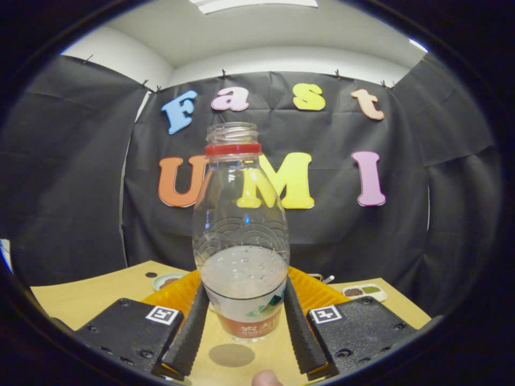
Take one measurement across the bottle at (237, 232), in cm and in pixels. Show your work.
Physical size ≈ 5.7 cm
Edge pixels: (192, 237), (287, 227)
Size in the image = √((287 - 192)² + (237 - 227)²) = 96 px
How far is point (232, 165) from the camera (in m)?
0.09
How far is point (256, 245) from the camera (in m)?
0.09
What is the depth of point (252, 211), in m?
0.09
